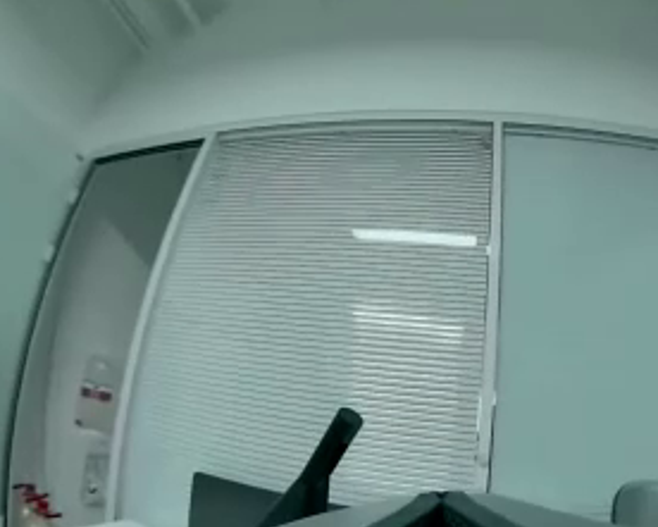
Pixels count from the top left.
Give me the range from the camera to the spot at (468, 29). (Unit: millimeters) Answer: 1486
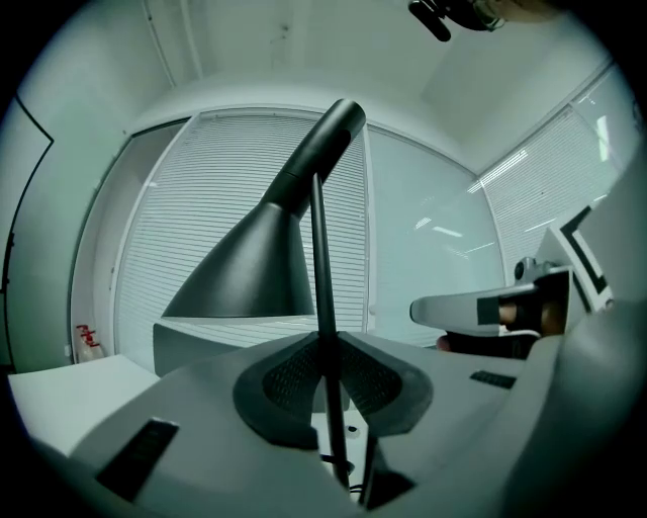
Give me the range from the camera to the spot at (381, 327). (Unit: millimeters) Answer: 571
